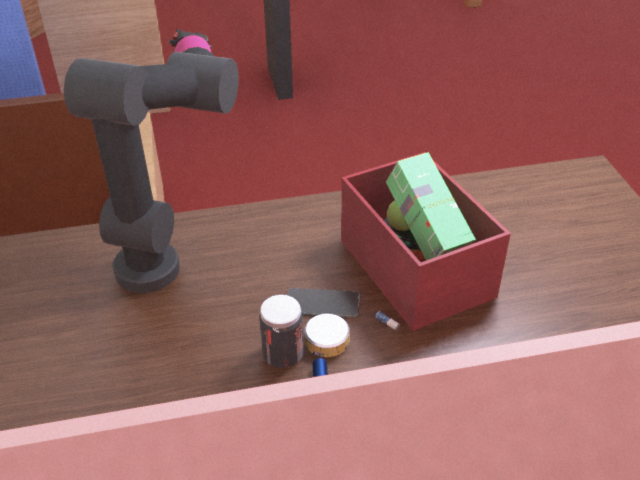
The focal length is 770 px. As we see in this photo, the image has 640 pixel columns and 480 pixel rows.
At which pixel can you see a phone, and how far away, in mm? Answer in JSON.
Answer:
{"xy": [326, 302], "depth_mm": 1527}

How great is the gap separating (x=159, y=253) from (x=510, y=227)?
30.29 inches

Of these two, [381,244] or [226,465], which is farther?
[381,244]

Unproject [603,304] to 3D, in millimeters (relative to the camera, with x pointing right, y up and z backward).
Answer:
(565, -129, -1527)

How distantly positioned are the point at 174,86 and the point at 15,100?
4.233 ft

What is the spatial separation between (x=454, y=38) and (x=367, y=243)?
2810 mm

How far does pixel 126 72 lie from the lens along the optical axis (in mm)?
1278

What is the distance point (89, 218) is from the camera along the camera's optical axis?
2.76m

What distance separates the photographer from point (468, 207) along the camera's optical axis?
5.017 feet

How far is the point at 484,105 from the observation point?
11.664 feet

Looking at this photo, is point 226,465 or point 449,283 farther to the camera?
point 449,283

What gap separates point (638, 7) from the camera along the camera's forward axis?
434.2 centimetres

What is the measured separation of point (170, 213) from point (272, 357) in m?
0.37

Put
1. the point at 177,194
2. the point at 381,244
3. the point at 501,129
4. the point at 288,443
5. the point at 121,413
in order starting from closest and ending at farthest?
the point at 121,413, the point at 288,443, the point at 381,244, the point at 177,194, the point at 501,129

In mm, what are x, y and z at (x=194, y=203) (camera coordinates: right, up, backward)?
(-494, 144, -3018)

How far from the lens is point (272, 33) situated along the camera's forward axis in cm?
345.8

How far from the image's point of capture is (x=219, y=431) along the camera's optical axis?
75.3 cm

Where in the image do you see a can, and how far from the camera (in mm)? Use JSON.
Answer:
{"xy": [327, 335], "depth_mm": 1425}

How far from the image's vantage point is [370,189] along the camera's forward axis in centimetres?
162.0
